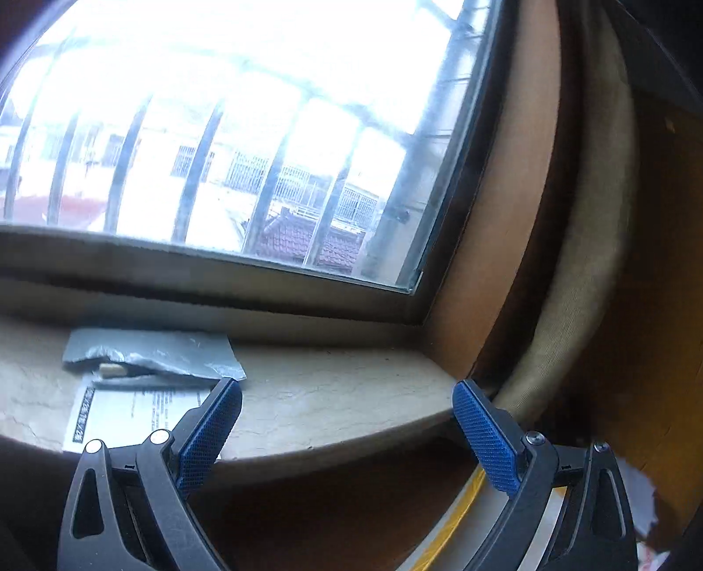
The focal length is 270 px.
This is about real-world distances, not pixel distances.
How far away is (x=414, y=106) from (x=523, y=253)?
0.23 metres

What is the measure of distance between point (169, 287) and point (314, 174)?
6.56 inches

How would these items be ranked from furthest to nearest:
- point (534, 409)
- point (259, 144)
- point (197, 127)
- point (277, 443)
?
point (534, 409) > point (259, 144) > point (197, 127) > point (277, 443)

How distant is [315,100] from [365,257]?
0.18m

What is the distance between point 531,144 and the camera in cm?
22.6

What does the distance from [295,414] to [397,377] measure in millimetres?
123

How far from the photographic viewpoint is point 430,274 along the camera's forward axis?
0.33 m

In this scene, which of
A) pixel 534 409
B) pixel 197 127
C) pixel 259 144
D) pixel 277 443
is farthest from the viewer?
pixel 534 409

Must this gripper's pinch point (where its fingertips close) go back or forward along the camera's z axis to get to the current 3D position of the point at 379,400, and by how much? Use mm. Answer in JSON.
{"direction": "forward", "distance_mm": 73}

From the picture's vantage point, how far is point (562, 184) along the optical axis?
24.0cm

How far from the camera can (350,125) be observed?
0.789ft

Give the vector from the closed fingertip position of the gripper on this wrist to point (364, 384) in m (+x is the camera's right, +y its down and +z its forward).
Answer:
(0.015, 0.034, 0.088)

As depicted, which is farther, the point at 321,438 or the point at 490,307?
the point at 490,307

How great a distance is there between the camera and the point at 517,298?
0.904 feet

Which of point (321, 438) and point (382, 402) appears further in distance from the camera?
point (382, 402)

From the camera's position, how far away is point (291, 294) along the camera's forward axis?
0.801 ft

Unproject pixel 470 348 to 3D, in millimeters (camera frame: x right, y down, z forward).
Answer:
(141, 53, 282)

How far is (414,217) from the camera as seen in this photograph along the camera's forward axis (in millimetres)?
314

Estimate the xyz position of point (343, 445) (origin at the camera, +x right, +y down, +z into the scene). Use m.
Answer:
(-0.002, 0.089, 0.152)

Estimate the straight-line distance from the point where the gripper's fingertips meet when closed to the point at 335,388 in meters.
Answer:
0.08

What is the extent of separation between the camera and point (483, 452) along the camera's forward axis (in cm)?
7.3

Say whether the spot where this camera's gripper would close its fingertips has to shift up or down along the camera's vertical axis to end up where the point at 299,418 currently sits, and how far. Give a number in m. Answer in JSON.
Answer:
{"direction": "down", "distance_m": 0.037}

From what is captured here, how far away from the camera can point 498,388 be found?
0.954ft

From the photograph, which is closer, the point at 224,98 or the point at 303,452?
the point at 303,452

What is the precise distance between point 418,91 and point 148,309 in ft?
1.26

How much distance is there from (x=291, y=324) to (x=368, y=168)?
0.18 metres

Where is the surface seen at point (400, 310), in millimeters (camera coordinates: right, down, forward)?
(65, 10, 328)
